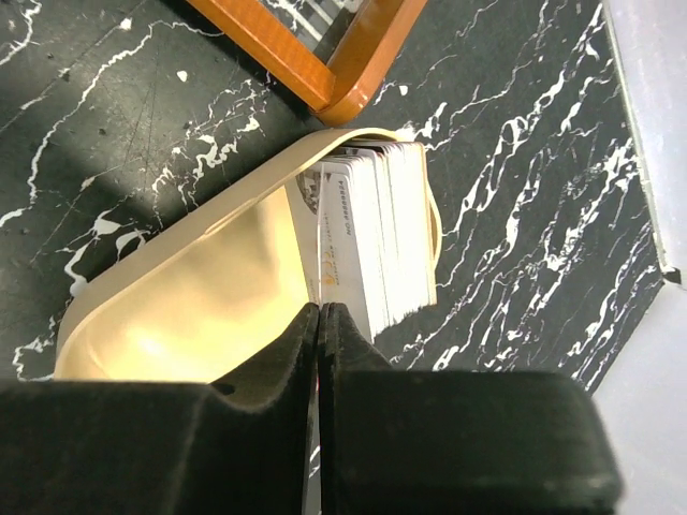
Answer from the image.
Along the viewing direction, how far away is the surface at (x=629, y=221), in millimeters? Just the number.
456

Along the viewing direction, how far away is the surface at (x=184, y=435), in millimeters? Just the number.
31

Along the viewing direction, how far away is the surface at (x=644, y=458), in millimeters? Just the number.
493

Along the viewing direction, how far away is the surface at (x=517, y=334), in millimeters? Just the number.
391

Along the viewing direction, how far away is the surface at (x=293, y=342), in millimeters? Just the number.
100

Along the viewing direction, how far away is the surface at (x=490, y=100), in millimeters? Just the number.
291

